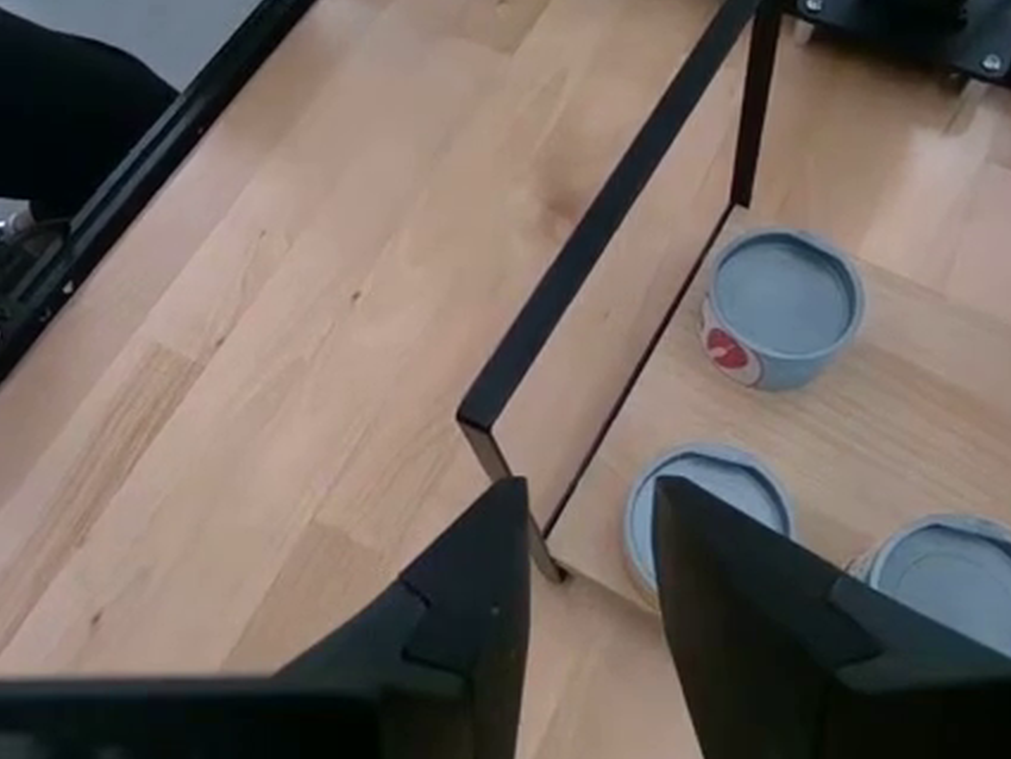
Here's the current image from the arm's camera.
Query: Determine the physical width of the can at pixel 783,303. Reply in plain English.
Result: Close to 6.3 centimeters.
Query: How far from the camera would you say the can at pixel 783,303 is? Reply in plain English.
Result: 32.7 centimeters from the camera.
